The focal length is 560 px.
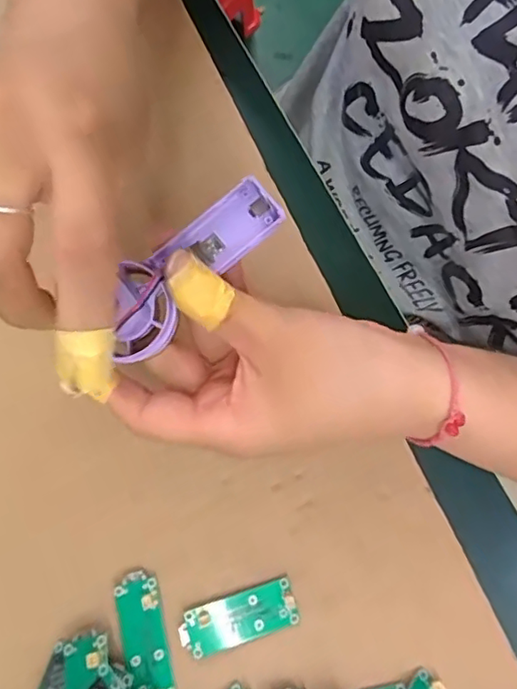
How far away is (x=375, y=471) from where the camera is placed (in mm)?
280

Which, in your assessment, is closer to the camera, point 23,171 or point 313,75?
point 23,171

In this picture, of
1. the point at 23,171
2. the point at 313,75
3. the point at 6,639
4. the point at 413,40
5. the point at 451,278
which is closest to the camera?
the point at 23,171

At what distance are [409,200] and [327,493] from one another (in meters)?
0.16

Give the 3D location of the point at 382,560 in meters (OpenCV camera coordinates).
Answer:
(0.057, 0.097, 0.279)

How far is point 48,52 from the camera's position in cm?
16.7

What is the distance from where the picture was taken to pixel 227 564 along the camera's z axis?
271mm

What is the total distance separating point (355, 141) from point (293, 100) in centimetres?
10.4

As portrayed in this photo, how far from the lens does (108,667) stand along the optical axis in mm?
250

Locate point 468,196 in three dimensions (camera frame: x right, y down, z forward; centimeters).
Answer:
(9.5, -6.8, 24.7)

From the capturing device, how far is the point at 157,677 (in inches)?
10.37

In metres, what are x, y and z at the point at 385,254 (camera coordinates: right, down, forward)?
(0.080, -0.059, 0.349)

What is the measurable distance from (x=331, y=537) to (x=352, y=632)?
0.04 metres

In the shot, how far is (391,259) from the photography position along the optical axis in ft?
1.14

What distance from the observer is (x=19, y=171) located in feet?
0.48

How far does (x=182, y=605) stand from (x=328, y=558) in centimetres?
6.9

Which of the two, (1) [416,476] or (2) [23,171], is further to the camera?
(1) [416,476]

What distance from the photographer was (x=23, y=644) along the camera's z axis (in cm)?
26.5

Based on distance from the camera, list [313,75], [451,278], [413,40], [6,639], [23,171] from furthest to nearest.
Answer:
[313,75] → [451,278] → [6,639] → [413,40] → [23,171]

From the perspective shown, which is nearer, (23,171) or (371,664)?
(23,171)

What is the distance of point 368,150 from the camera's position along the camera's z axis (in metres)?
0.32

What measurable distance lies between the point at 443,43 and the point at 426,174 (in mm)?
64

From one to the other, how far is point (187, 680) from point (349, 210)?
0.26 metres
